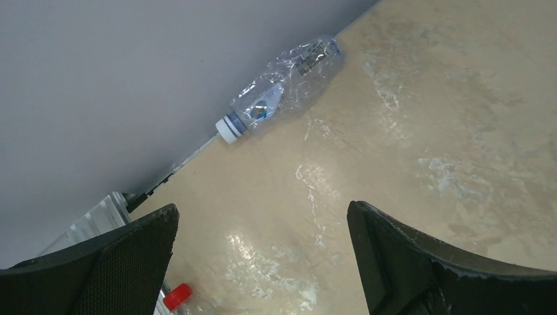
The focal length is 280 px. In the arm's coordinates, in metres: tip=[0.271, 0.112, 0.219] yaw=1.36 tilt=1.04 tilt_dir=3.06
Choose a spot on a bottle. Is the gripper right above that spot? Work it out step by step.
Bottle: pixel (281, 94)
Spot straight below the gripper: (311, 209)
Offset right in the picture ≈ -0.037 m
Offset up in the picture ≈ 0.150 m
Picture right, in the arm's axes = (cos(yaw), sin(yaw)) = (cos(1.36), sin(1.36)) = (0.209, 0.978)
Picture up, in the arm's axes = (-sin(yaw), cos(yaw)) = (-0.978, 0.209)
Move = offset right * picture right + offset up * picture up = -0.037 * (0.209, 0.978) + 0.150 * (-0.978, 0.209) = (-0.154, -0.005) m
Goal = tip + move = (0.271, 0.112) + (-0.154, -0.005) = (0.117, 0.107) m
Length of the move = sqrt((-0.154)^2 + (-0.005)^2) = 0.154 m
Lined up (within 0.02 m)? 0.154 >= 0.02, so no
